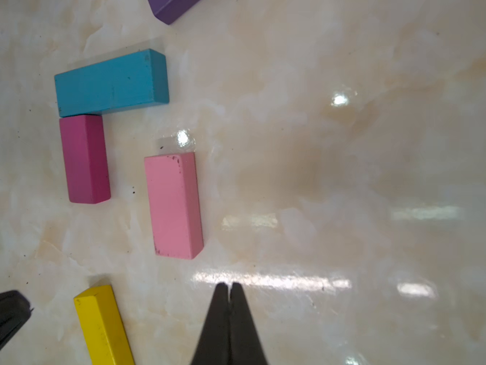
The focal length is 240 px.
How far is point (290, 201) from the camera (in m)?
0.136
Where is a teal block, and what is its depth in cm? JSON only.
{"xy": [123, 83], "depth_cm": 15.3}
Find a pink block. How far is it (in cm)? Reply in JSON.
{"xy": [171, 171], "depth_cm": 14.5}
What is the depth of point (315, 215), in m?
0.131
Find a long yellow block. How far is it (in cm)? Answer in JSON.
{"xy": [96, 305], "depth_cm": 18.5}
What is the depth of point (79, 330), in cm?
22.4
